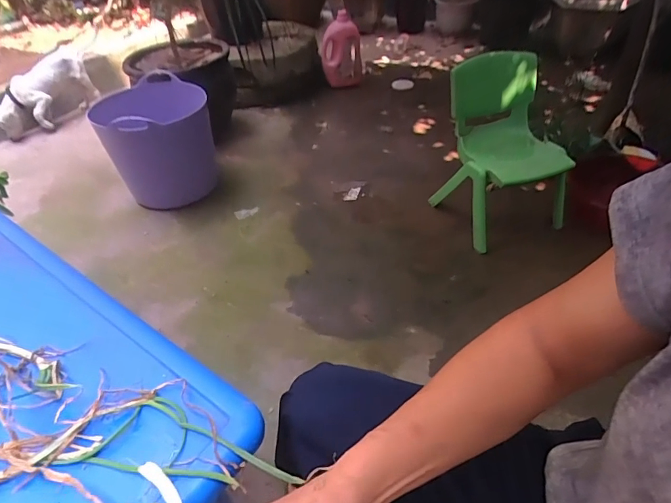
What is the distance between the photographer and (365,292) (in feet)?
4.068

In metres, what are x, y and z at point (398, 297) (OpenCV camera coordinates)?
(0.183, 0.135, 1.220)

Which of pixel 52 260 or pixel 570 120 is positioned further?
pixel 570 120

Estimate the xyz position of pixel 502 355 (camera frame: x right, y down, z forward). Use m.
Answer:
(0.144, 0.090, 0.360)

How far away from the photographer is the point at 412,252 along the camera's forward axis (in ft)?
4.428

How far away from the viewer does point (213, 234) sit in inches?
56.79

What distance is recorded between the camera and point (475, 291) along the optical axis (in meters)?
1.209

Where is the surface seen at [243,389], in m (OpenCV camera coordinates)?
(-0.227, 0.343, 1.038)

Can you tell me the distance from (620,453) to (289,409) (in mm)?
343

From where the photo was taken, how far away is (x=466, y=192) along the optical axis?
1300 mm

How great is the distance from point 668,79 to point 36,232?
221.4 centimetres

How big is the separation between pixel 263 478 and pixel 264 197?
1078 millimetres

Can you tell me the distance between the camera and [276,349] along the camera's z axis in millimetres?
1071

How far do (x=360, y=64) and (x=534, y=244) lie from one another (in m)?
1.470

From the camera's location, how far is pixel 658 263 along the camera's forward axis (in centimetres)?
26.0

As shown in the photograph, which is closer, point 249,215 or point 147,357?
point 147,357

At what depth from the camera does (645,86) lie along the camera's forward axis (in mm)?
1435

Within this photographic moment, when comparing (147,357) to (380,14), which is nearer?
(147,357)

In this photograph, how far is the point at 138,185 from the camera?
146.3 centimetres

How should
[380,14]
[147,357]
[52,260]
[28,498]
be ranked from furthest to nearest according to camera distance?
[380,14] > [52,260] > [147,357] > [28,498]

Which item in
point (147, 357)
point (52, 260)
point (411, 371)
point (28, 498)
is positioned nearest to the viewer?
point (28, 498)

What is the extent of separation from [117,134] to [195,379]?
1071 millimetres

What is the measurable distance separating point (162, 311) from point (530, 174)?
111.2cm
